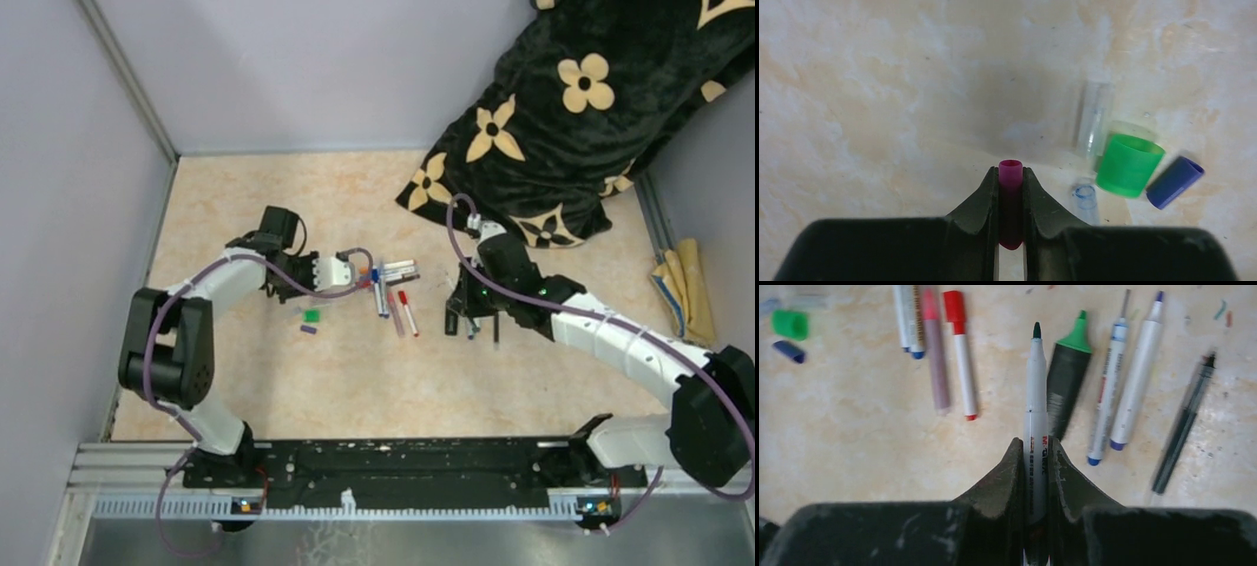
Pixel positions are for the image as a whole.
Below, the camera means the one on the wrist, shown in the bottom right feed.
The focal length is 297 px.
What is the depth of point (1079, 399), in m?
0.227
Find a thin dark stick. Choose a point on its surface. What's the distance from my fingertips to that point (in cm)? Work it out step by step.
Where the fingertips would meet: pixel (1039, 444), depth ≈ 14.9 cm
Thin dark stick: pixel (1182, 419), depth ≈ 20.4 cm
Ahead = object depth - fingertip depth = 20.4 - 14.9 = 5.5 cm
Right of the fingertips ≈ 9.8 cm
Down from the fingertips ≈ -1.0 cm
Straight-line distance = sqrt(ahead^2 + right^2 + down^2) = sqrt(5.5^2 + 9.8^2 + (-1.0)^2) = 11.3 cm
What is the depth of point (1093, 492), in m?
0.082
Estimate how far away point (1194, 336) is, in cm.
19.7
